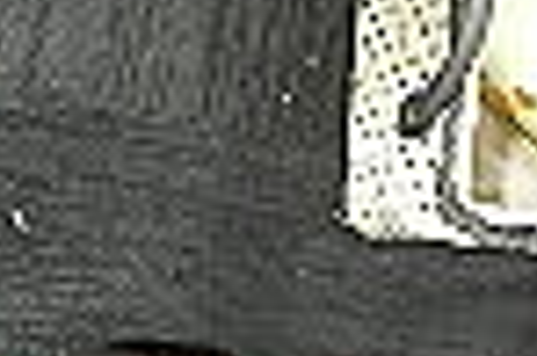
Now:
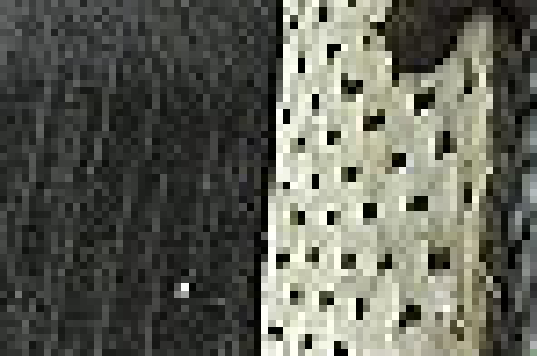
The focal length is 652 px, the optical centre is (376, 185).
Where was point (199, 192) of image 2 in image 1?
[321, 9]
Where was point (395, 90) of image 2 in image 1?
out of view
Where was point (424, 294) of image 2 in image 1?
[429, 14]
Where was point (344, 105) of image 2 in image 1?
out of view
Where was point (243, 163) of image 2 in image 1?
out of view
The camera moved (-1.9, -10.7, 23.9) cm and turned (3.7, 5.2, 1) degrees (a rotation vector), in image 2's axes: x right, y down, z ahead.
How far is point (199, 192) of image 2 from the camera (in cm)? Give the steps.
Match in image 1: (321, 9)
Lens distortion: small
Corrected for the turn = (321, 9) rotated by (-3.7, -5.2, -1) degrees = (259, 53)
Disparity in y = 53 - 192 = -139 px
Pixels from centre = 53 - 185 = -132 px
Depth = (focal length * move down - pixels from centre * move ahead) / disparity = (652 * (-10.7) - (-132) * 23.9) / (-139) = (-6976.4 - (-3154.8)) / (-139) = -3821.6 / (-139) = 27.5 cm
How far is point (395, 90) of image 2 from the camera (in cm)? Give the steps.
Match in image 1: out of view, so can't triangulate
Depth by eye: about 18.8 cm
